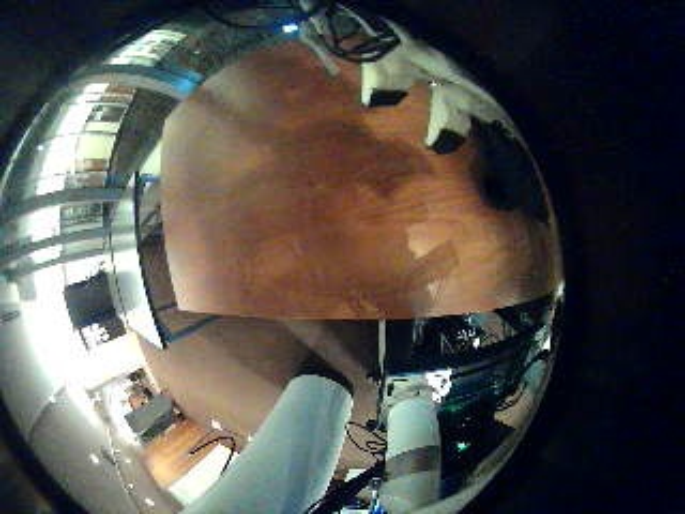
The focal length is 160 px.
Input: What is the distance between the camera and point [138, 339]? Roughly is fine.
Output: Around 157in.
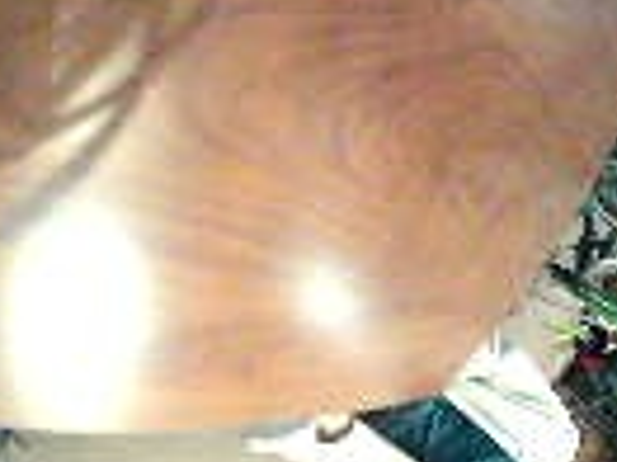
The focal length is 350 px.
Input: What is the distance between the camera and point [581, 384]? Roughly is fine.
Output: Around 203in.
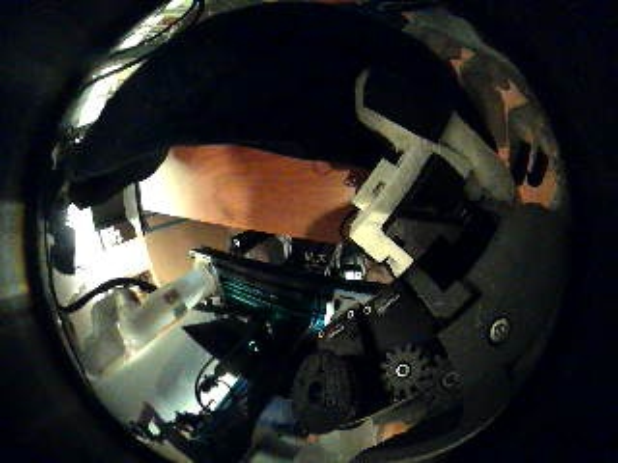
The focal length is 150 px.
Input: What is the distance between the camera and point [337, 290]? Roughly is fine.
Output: Around 10in.
